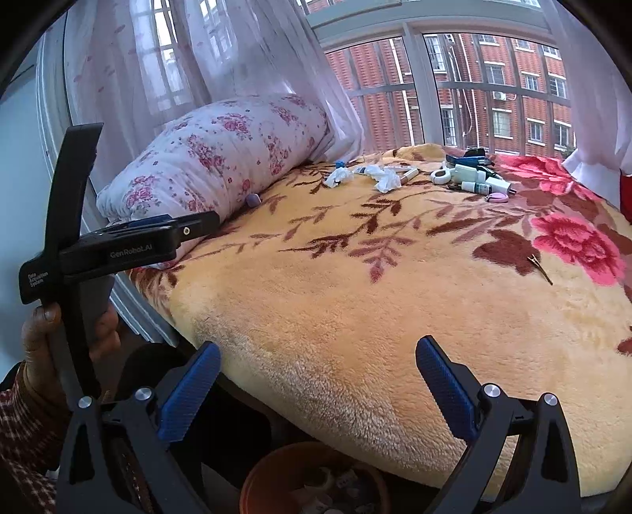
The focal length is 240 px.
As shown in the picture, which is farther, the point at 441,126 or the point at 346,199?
the point at 441,126

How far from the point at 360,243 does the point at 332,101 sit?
0.558 m

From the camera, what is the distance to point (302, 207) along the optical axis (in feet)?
1.546

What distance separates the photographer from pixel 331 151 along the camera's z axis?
2.274 feet

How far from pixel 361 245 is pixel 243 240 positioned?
0.212 metres

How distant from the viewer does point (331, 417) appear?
0.510 ft

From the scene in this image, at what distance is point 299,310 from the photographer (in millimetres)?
234

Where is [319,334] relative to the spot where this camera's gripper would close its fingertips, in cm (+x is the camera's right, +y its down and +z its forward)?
(0.0, 1.4, 7.3)

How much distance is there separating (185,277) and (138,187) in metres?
0.200

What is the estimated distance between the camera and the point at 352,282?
0.839 feet

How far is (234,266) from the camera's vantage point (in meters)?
0.340

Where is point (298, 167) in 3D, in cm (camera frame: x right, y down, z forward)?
(-6.4, -34.0, 71.8)

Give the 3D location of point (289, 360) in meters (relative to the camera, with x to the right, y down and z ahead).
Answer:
(-0.024, 0.071, 0.192)

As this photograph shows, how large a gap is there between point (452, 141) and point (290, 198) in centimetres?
57.4

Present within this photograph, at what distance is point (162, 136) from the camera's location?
0.427 m

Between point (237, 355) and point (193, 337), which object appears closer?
point (237, 355)

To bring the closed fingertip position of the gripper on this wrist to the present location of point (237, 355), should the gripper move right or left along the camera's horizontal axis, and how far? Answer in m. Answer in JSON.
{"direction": "left", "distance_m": 0.081}

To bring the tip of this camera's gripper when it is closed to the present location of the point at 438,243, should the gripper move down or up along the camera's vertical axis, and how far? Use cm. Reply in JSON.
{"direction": "up", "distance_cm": 7.8}

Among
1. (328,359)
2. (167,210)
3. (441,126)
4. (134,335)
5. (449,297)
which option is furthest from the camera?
(134,335)

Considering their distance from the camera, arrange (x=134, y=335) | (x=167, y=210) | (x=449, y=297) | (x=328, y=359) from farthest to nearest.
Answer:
(x=134, y=335)
(x=167, y=210)
(x=449, y=297)
(x=328, y=359)

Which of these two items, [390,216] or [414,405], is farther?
[390,216]

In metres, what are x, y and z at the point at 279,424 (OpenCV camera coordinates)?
(-0.093, 0.359, 0.499)

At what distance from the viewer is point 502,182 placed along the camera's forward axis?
0.357 meters

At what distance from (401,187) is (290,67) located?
54.5cm

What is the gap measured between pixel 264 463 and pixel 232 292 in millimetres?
296

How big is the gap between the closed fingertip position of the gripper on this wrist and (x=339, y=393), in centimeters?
5.9

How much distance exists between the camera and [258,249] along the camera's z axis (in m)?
0.378
